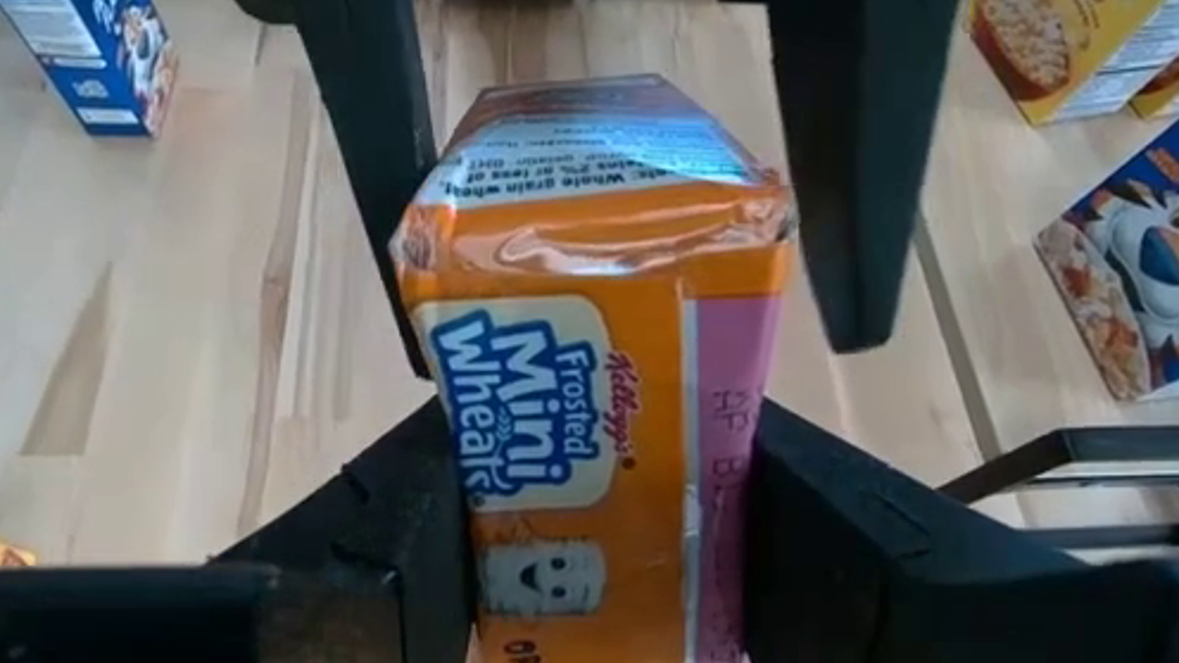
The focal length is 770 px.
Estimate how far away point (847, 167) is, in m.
0.092
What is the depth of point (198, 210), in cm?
46.9
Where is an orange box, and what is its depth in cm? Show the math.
Pixel: (590, 248)
Opposite edges: (438, 384), (762, 388)
Span in pixels = sqrt((762 - 438)^2 + (388 - 384)^2) = 324 px
Actual span ≈ 3.3 cm
Distance from the camera = focal length * actual span / span in pixels = 770 * 3.3 / 324 = 7.8 cm
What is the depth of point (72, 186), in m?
0.472
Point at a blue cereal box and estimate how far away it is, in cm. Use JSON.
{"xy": [77, 8], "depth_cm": 39.7}
